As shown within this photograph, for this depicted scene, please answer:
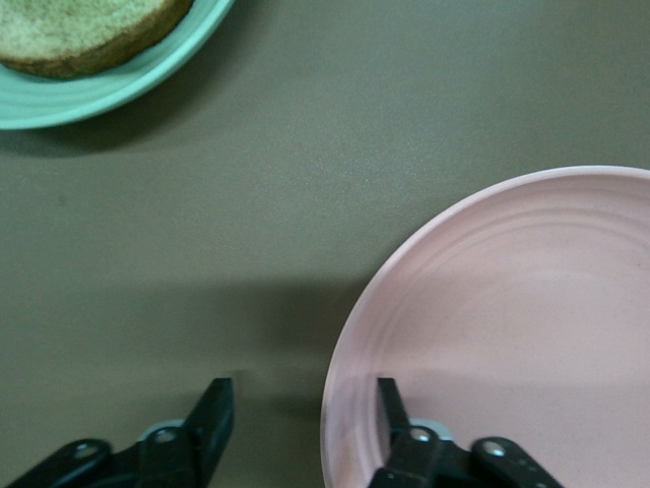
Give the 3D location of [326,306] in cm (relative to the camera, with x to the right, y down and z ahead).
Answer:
(-0.1, 2.5, 16.7)

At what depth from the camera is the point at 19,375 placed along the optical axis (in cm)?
17.0

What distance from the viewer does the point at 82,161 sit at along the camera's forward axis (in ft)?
0.54

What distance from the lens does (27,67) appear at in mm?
149

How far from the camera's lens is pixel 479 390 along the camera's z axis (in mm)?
164

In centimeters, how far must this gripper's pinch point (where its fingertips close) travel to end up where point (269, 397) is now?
1.6

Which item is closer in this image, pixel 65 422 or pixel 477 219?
pixel 477 219

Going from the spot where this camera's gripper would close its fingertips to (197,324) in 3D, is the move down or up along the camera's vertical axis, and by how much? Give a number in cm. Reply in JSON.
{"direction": "up", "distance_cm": 3.0}

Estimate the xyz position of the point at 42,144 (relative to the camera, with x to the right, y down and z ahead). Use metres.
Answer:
(-0.122, -0.044, 0.166)

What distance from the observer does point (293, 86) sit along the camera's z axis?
0.537ft

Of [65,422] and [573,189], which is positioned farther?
[65,422]

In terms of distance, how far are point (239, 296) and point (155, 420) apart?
2.59 inches

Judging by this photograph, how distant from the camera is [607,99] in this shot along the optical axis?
0.532 ft

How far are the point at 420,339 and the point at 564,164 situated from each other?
0.10 m

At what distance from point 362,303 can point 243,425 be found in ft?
0.26

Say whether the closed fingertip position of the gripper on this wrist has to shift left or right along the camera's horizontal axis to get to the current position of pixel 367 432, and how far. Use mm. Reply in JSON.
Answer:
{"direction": "right", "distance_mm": 26}

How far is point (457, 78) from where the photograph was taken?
163 millimetres

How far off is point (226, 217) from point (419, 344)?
96mm

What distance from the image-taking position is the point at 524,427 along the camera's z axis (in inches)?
6.45

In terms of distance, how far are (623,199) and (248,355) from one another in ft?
0.53

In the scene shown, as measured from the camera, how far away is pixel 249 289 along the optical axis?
0.17m

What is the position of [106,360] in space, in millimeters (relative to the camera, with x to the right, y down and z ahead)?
(-96, 48, 169)

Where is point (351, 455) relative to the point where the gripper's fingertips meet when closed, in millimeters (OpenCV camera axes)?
(20, 18, -12)

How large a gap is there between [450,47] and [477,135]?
3.8 cm
